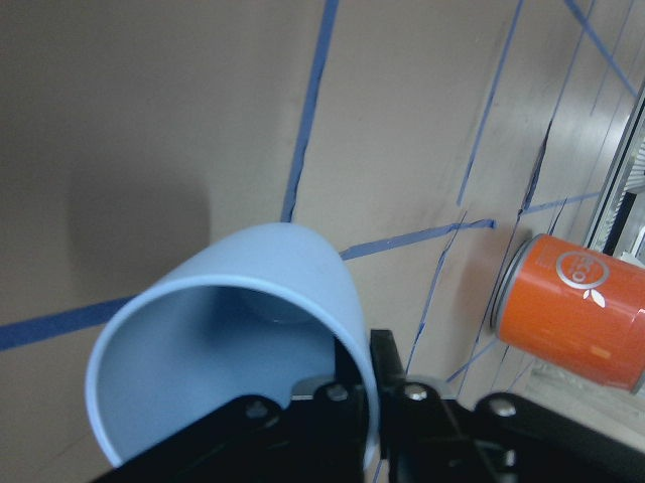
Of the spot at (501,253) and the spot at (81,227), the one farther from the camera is the spot at (501,253).
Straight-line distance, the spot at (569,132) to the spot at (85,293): 71 centimetres.
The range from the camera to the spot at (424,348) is 53 centimetres.
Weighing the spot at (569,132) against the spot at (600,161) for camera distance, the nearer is the spot at (569,132).
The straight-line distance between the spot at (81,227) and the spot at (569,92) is 64 centimetres.
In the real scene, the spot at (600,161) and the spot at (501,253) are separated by 54 centimetres, point to point.
